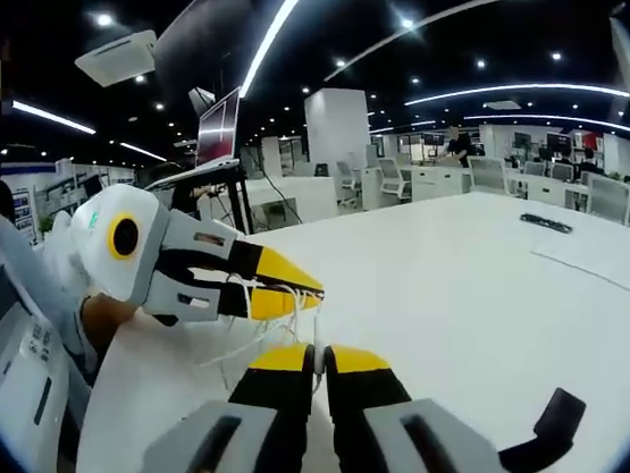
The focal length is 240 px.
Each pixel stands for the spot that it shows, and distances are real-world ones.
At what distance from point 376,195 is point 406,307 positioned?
11.493 feet

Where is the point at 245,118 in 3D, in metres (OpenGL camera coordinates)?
(-1.690, 2.885, -5.190)

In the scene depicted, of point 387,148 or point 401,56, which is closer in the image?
point 401,56

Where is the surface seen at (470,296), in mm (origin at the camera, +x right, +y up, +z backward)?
(162, -62, -207)

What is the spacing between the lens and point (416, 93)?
4474 millimetres

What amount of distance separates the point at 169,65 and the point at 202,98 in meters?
0.23

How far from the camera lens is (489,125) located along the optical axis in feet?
13.64

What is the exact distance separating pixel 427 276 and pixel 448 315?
0.08 m

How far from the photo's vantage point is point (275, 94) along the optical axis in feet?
14.83

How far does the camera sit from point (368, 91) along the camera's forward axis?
4.61 m

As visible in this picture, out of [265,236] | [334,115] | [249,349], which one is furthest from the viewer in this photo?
[334,115]

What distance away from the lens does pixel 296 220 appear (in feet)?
6.95

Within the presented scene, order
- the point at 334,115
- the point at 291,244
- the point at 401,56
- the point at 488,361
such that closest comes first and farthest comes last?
1. the point at 488,361
2. the point at 291,244
3. the point at 401,56
4. the point at 334,115

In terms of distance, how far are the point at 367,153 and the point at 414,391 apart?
415.9 centimetres

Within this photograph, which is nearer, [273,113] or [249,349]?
[249,349]

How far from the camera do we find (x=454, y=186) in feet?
7.42

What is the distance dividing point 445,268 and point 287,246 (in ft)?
0.88

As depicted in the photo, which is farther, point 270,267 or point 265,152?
point 265,152

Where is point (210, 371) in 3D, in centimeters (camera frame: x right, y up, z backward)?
(-8.3, -10.6, -15.5)

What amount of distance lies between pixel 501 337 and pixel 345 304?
0.16 metres

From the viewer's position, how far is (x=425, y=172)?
2.64 metres

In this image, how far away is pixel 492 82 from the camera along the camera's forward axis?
3.07 m

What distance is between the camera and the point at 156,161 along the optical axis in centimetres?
480.1
